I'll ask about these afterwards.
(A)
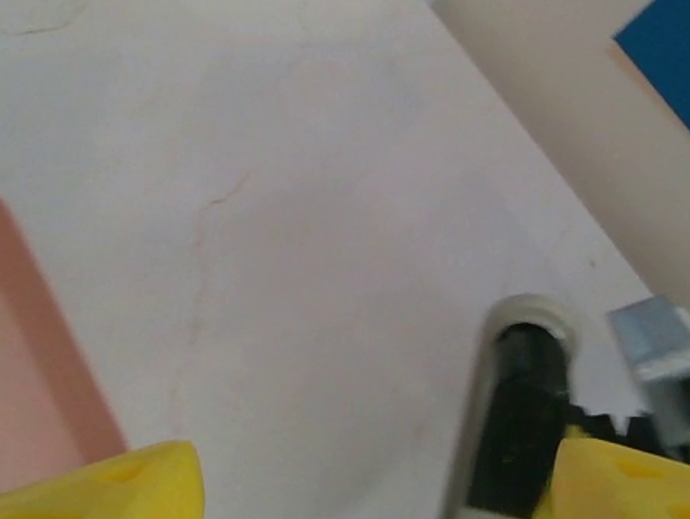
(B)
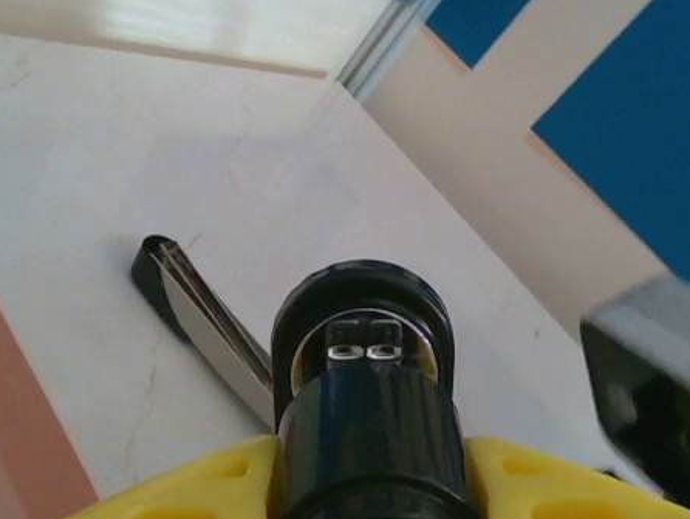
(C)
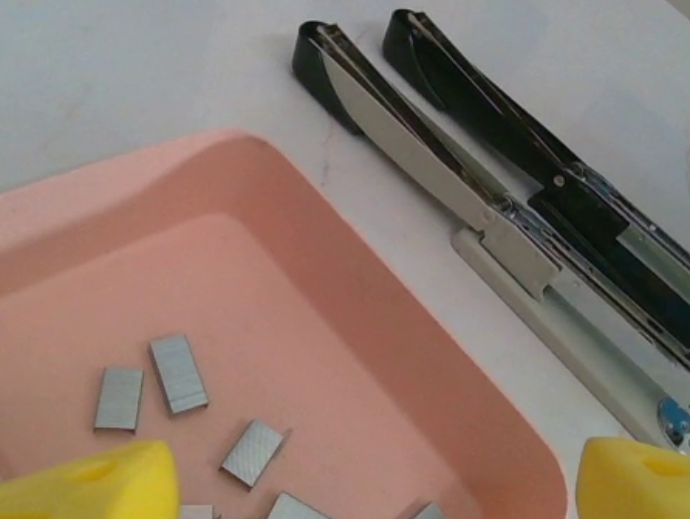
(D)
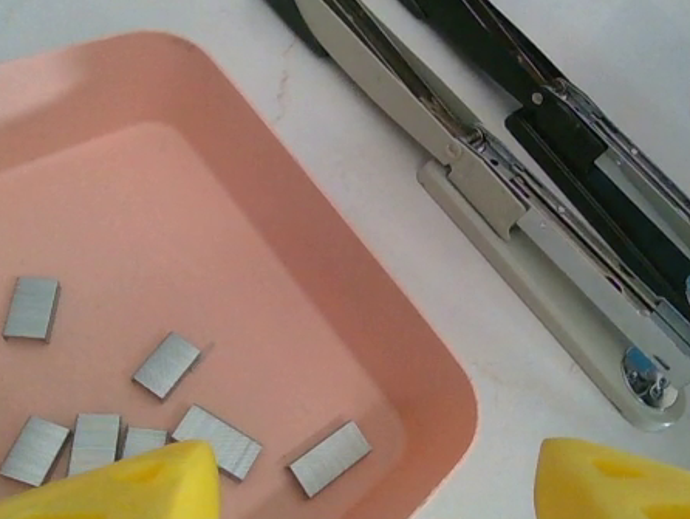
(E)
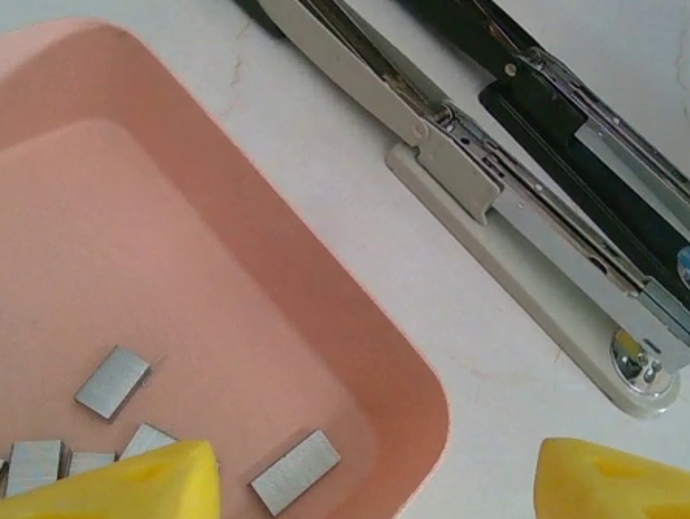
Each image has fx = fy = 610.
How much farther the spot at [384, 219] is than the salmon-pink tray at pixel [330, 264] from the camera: 6.4 cm.
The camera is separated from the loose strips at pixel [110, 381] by 18.3 cm.
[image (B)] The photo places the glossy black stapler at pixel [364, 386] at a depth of 8.2 cm.
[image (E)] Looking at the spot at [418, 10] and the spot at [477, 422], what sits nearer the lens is the spot at [477, 422].
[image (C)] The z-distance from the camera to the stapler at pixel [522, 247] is 27.3 cm.
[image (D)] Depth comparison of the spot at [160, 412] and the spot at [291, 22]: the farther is the spot at [291, 22].
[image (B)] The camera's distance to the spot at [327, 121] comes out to 72.2 cm.
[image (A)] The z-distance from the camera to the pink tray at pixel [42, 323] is 30.2 cm.
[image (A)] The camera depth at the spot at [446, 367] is 46.1 cm.
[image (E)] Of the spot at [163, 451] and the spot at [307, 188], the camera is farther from the spot at [307, 188].
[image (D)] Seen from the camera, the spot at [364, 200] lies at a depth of 26.3 cm.
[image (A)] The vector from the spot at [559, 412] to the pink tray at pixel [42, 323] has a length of 24.2 cm.
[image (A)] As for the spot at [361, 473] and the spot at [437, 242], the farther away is the spot at [437, 242].
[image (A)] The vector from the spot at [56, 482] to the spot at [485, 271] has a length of 49.5 cm.
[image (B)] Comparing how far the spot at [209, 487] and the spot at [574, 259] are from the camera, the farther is the spot at [574, 259].
